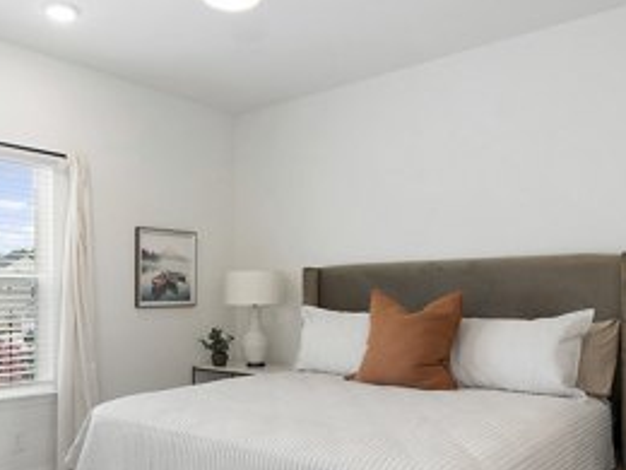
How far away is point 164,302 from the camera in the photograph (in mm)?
4425

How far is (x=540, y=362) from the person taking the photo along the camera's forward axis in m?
3.11

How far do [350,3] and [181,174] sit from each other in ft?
6.28

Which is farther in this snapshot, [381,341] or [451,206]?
[451,206]

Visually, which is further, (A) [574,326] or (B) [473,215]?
(B) [473,215]

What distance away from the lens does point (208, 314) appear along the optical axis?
15.8 ft

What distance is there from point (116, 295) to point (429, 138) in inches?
92.0

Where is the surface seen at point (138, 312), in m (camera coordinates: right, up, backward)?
(-1.26, -0.56, -4.25)

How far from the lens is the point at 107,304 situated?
4029 mm

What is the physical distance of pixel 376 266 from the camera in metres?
4.16

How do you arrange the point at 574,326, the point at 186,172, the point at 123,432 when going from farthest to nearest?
the point at 186,172, the point at 574,326, the point at 123,432

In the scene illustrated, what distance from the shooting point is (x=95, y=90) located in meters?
4.08

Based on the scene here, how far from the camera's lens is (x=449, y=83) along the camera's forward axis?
4088 millimetres

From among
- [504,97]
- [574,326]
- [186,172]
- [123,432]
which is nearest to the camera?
[123,432]

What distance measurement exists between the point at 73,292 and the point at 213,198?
154 centimetres

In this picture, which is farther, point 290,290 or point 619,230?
point 290,290

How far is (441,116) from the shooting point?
4109 millimetres

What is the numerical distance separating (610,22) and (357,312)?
214cm

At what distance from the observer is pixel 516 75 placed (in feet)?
12.6

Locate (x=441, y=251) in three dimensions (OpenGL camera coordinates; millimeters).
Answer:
(809, -127, -4034)

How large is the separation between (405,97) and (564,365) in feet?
6.72

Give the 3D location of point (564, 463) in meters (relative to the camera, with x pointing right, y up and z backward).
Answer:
(0.97, -0.90, -2.39)

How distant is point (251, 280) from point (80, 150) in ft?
4.82
